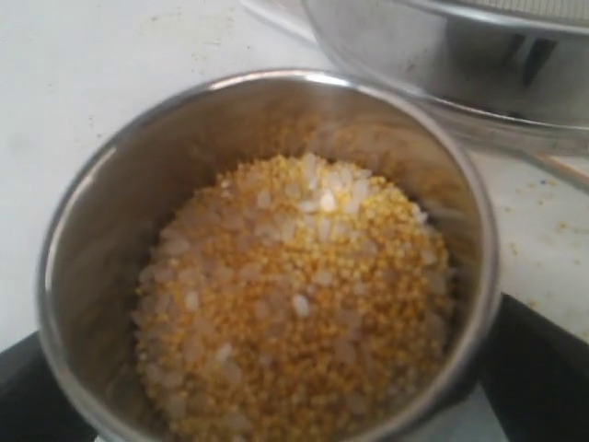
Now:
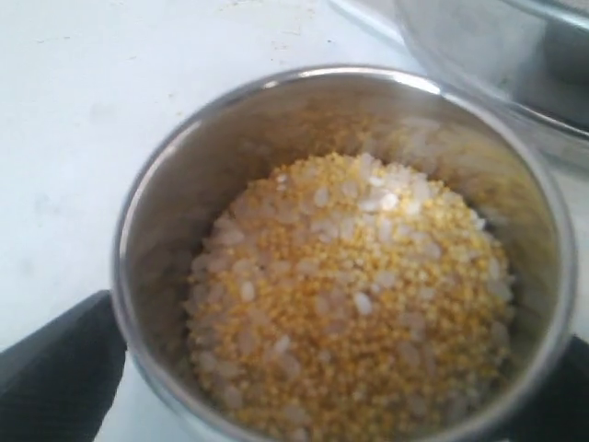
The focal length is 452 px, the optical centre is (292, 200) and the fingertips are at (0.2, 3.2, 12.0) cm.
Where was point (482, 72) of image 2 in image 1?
[385, 67]
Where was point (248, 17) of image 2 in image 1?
[169, 30]
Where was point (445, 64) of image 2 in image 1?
[353, 62]
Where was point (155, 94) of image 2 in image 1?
[75, 118]
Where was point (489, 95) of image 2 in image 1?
[401, 90]
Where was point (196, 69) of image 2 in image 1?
[116, 88]
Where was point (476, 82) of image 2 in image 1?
[384, 78]
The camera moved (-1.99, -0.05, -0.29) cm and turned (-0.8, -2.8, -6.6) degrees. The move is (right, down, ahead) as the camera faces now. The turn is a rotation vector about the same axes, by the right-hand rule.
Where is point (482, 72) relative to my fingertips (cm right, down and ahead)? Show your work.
In image 1: (385, 67)
Lens distortion: small
Corrected for the turn = (385, 67) rotated by (0.8, 2.8, 6.6) degrees = (424, 72)
Shift in x = 424 - 482 = -58 px
Pixels from centre = 424 - 292 = 132 px
Depth = (focal length × move right - pixels from centre × move ahead) / shift = (452 × (-1.99) - 132 × (-0.29)) / (-58) = (-899.48 - (-38.28)) / (-58) = -861.2 / (-58) = 14.8 cm
Right of the camera = (x - centre x) × depth / focal length = (482 - 292) × 14.8 / 452 = 6.2 cm
Down from the camera = (y - centre y) × depth / focal length = (72 - 200) × 14.8 / 452 = -4.2 cm
Offset = (right, down, depth) - fingertips = (6.2, -4.2, 14.8) - (0.2, 3.2, 12.0) = (6.0, -7.4, 2.8) cm
Between the fingers? no
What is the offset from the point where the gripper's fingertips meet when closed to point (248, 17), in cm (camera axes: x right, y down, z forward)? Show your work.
In image 1: (169, 30)
Lens distortion: small
Corrected for the turn = (169, 30) rotated by (0.8, 2.8, 6.6) degrees = (212, 13)
Shift in x = 212 - 248 = -36 px
Pixels from centre = 212 - 292 = -80 px
Depth = (focal length × move right - pixels from centre × move ahead) / shift = (452 × (-1.99) - (-80) × (-0.29)) / (-36) = (-899.48 - 23.2) / (-36) = -922.68 / (-36) = 25.6 cm
Right of the camera = (x - centre x) × depth / focal length = (248 - 292) × 25.6 / 452 = -2.5 cm
Down from the camera = (y - centre y) × depth / focal length = (17 - 200) × 25.6 / 452 = -10.4 cm
Offset = (right, down, depth) - fingertips = (-2.5, -10.4, 25.6) - (0.2, 3.2, 12.0) = (-2.7, -13.6, 13.6) cm
Between the fingers? no
